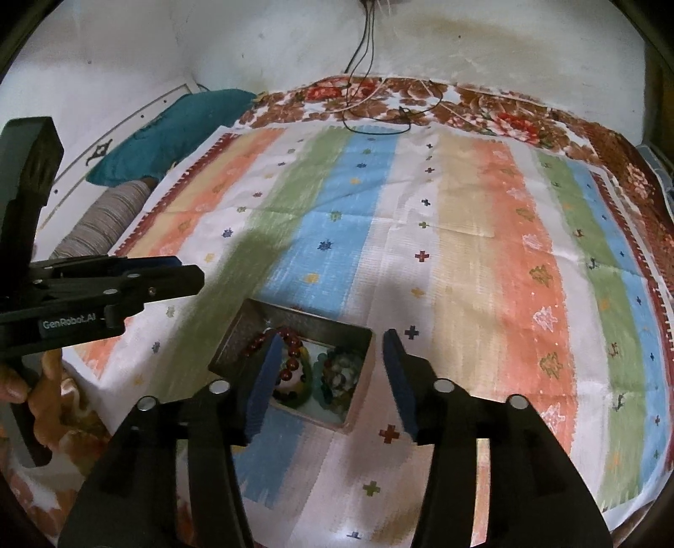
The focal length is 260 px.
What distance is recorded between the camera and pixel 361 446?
0.689 ft

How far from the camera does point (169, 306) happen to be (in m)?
0.34

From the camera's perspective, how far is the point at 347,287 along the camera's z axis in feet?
1.09

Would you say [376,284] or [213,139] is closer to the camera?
[376,284]

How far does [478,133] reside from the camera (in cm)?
56.6

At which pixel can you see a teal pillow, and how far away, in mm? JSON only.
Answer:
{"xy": [169, 135], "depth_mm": 642}

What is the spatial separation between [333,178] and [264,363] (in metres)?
0.46

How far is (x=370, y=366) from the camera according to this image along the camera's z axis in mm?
239

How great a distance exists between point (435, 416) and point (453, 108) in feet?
2.82

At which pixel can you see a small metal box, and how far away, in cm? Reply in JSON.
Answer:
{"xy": [362, 333], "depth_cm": 23.3}

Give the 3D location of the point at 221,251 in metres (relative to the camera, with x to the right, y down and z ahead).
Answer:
(-0.194, -0.041, 0.407)

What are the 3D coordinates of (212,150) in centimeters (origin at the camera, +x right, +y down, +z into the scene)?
(-40.7, -41.0, 71.3)

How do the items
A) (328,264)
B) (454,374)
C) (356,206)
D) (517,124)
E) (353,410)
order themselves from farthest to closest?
(517,124), (356,206), (328,264), (454,374), (353,410)

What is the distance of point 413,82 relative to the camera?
0.70 metres

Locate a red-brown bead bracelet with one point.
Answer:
(291, 344)

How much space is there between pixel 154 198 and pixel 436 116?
2.804 feet

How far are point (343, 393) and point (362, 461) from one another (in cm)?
7.5

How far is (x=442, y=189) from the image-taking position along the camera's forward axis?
0.42 metres

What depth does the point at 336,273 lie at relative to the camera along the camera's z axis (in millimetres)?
350

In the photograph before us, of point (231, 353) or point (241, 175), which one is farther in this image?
point (241, 175)

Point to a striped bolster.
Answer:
[105, 219]
